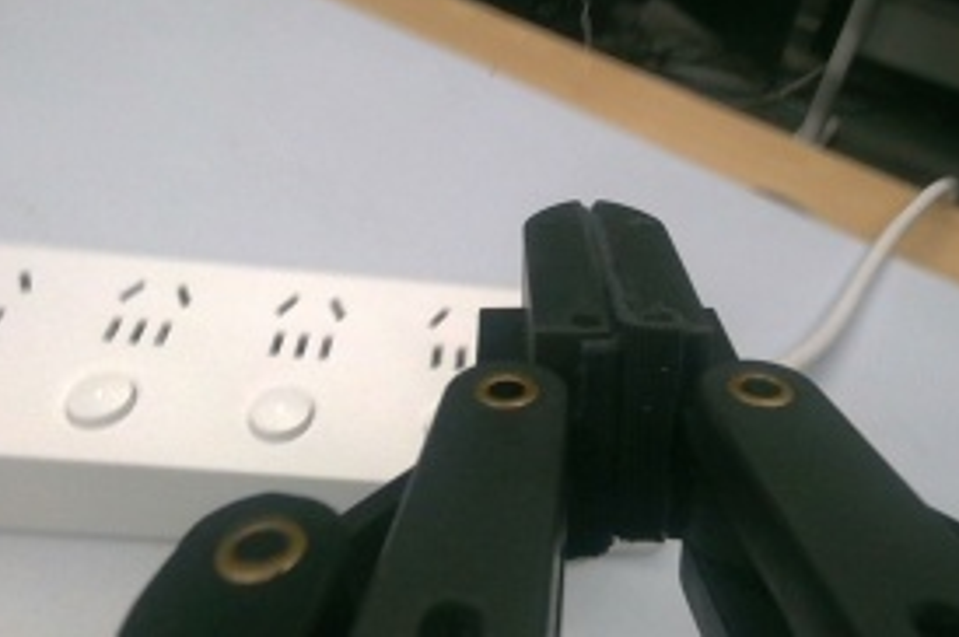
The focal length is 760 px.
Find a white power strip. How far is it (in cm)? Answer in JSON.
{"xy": [50, 390], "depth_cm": 18.2}
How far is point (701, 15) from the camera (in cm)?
215.0
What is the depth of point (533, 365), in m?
0.075
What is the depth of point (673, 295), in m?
0.082
